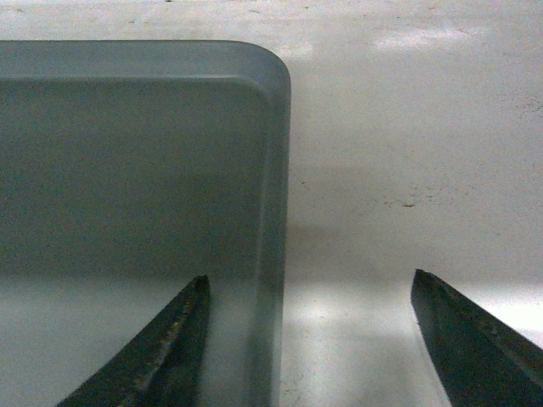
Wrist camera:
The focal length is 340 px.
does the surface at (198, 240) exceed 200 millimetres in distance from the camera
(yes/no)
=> no
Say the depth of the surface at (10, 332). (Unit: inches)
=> about 3.9 inches
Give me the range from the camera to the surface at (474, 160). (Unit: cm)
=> about 14.2 centimetres
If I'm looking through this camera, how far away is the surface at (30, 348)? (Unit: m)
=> about 0.096 metres
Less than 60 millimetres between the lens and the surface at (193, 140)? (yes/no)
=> no
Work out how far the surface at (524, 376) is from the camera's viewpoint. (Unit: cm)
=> about 6.4 centimetres
